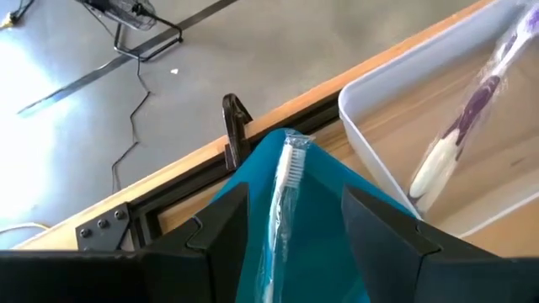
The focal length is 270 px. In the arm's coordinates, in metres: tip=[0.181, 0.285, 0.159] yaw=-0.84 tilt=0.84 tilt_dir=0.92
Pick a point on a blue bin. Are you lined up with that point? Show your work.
Blue bin: at (322, 279)
Spot straight below the gripper: (318, 248)
Error right in the picture ≈ 0.002 m
Error up in the picture ≈ -0.023 m
Picture right, in the arm's axes = (cos(yaw), sin(yaw)) = (cos(-0.84), sin(-0.84)) = (0.667, -0.745)
Picture up, in the arm's axes = (-sin(yaw), cos(yaw)) = (0.745, 0.667)
Move = error right · picture right + error up · picture up = 0.002 · (0.667, -0.745) + (-0.023) · (0.745, 0.667) = (-0.016, -0.017) m
New position = tip + move = (0.181, 0.285) + (-0.016, -0.017) = (0.165, 0.268) m
Distance to move = √((-0.016)² + (-0.017)²) = 0.023 m
Lined up (within 0.02 m)? 0.023 ≥ 0.02, so no
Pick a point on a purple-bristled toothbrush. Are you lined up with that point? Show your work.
Purple-bristled toothbrush: at (436, 168)
Spot straight below the gripper: (318, 248)
Error right in the picture ≈ 0.096 m
Error up in the picture ≈ 0.051 m
Picture right, in the arm's axes = (cos(yaw), sin(yaw)) = (cos(-0.84), sin(-0.84)) = (0.667, -0.745)
Picture up, in the arm's axes = (-sin(yaw), cos(yaw)) = (0.745, 0.667)
Move = error right · picture right + error up · picture up = 0.096 · (0.667, -0.745) + 0.051 · (0.745, 0.667) = (0.102, -0.038) m
New position = tip + move = (0.181, 0.285) + (0.102, -0.038) = (0.283, 0.247) m
Distance to move = √(0.102² + (-0.038)²) = 0.109 m
Lined up (within 0.02 m)? 0.109 ≥ 0.02, so no
